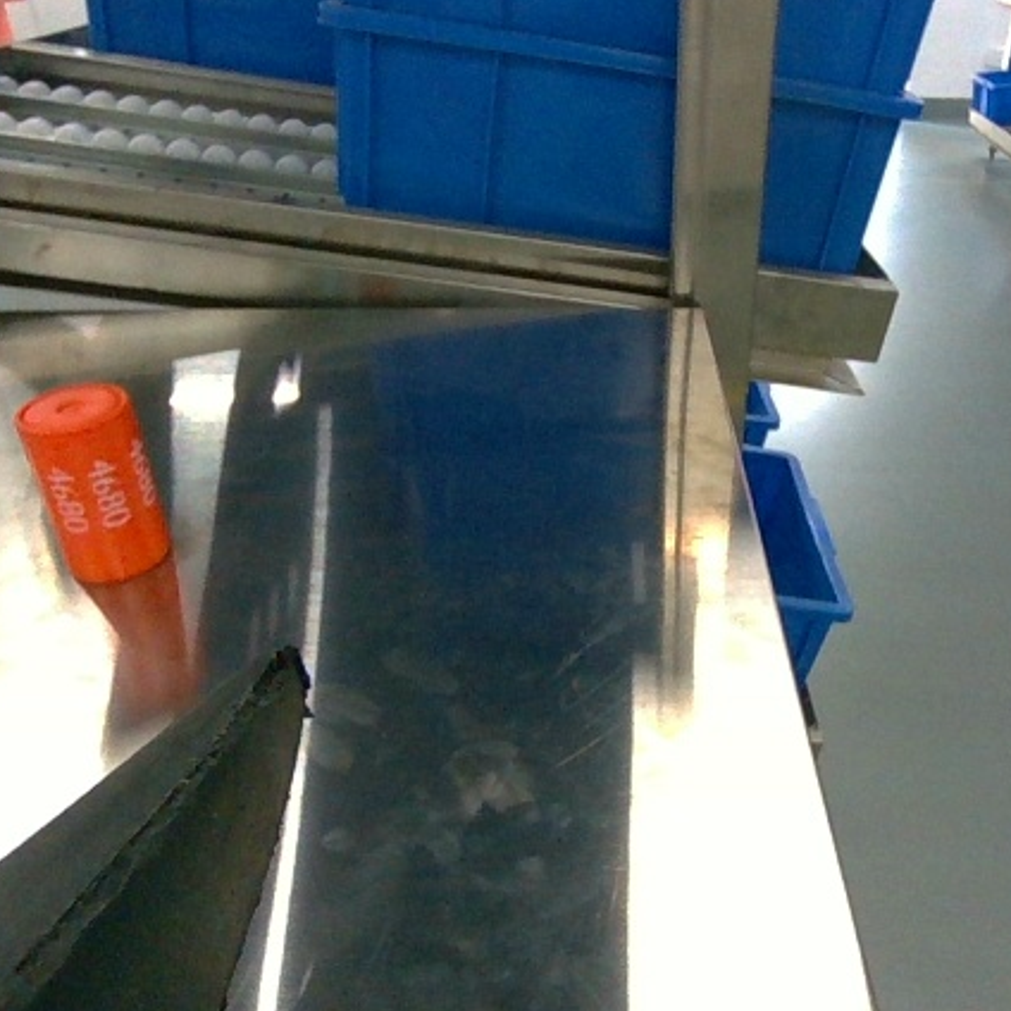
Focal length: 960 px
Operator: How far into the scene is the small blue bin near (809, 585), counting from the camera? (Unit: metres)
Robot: about 1.171 m
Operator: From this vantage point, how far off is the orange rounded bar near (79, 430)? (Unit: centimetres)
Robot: about 40.9 cm
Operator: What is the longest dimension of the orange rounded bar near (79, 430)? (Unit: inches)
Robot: about 3.7 in
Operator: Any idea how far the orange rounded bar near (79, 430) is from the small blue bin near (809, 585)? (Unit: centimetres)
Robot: about 91.8 cm
